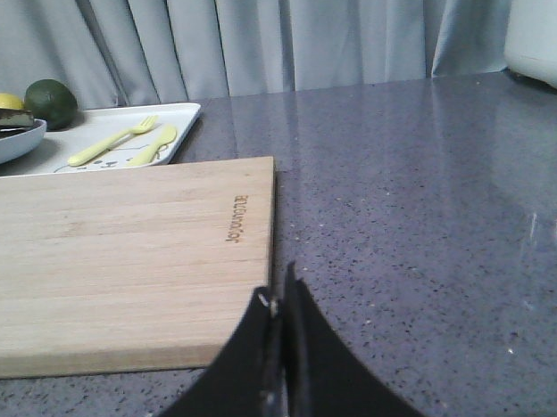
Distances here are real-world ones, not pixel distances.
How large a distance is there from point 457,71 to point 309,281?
604 mm

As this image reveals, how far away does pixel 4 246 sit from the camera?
30.6 centimetres

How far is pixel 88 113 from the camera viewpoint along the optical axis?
0.68 metres

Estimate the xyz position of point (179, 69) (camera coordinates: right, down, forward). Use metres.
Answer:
(-0.167, -0.235, 0.740)

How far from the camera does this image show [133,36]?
0.71m

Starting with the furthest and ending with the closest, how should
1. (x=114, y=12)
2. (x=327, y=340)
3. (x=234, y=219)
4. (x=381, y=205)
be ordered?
(x=114, y=12), (x=381, y=205), (x=234, y=219), (x=327, y=340)

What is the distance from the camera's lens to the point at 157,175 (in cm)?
39.7

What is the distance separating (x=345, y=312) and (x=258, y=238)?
75 millimetres

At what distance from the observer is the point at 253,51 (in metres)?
0.73

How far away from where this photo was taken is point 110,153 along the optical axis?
1.674 feet

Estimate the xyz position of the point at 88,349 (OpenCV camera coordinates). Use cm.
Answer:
(-8.9, 6.6, 20.9)

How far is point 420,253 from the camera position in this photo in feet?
0.92

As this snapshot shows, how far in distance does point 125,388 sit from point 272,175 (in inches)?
8.26

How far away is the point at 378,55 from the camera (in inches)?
27.80

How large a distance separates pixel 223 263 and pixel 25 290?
0.377ft

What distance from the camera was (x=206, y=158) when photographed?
0.48 metres

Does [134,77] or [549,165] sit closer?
[549,165]

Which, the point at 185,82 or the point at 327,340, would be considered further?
the point at 185,82

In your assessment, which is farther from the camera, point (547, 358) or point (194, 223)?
point (194, 223)

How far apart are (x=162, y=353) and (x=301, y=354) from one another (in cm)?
14.7

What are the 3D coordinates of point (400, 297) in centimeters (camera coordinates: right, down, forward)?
(6.7, 4.9, 24.5)

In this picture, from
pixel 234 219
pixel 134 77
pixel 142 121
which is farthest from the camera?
pixel 134 77

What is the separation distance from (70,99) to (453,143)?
513 mm
